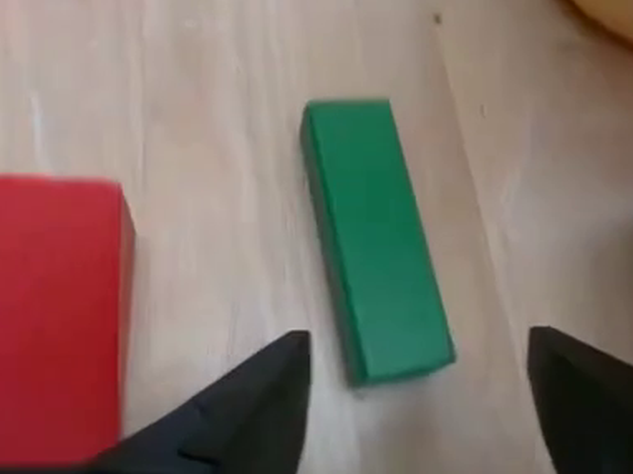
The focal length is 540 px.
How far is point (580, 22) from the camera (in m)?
0.20
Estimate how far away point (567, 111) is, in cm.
18.3
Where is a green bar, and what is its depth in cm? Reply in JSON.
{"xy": [398, 347], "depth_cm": 12.4}
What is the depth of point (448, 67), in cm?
17.6
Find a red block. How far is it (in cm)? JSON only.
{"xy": [43, 231], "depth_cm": 10.4}
